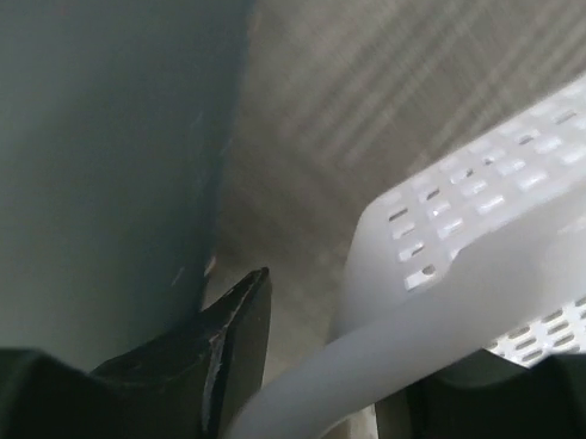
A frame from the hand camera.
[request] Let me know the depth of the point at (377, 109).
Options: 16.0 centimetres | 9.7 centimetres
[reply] 16.0 centimetres
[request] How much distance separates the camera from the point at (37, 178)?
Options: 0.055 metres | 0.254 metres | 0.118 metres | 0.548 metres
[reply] 0.118 metres
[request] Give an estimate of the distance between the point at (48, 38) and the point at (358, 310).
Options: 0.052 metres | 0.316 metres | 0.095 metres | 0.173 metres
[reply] 0.095 metres
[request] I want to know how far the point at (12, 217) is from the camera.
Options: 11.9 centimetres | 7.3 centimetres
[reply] 11.9 centimetres
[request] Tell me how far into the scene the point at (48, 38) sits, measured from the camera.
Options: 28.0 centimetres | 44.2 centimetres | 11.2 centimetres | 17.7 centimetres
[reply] 11.2 centimetres
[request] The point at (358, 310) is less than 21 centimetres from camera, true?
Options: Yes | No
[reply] Yes
